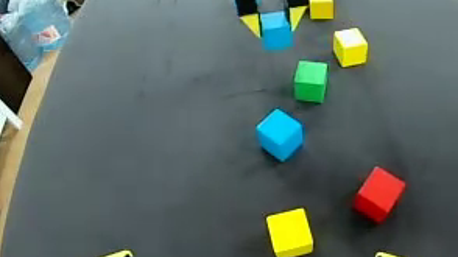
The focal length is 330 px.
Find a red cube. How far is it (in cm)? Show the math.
Pixel: (384, 189)
Endpoints: (366, 216), (391, 174)
Size in pixels = √((391 - 366)² + (216 - 174)²) = 49 px
Real size ≈ 4.0 cm
Distance = focal length · real size / size in pixels = 330 · 4.0 / 49 = 26.9 cm
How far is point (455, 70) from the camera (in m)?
0.337
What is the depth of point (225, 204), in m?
0.295
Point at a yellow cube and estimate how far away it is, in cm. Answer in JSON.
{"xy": [290, 232], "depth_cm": 24.3}
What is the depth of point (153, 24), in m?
0.475
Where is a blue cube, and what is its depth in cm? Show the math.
Pixel: (279, 131)
Endpoints: (264, 118), (296, 150)
Size in pixels = √((296 - 264)² + (150 - 118)²) = 45 px
Real size ≈ 4.1 cm
Distance = focal length · real size / size in pixels = 330 · 4.1 / 45 = 30.1 cm
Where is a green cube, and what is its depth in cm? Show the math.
Pixel: (310, 75)
Endpoints: (310, 61), (310, 102)
Size in pixels = 102 - 61 = 41 px
Real size ≈ 4.2 cm
Distance = focal length · real size / size in pixels = 330 · 4.2 / 41 = 33.8 cm
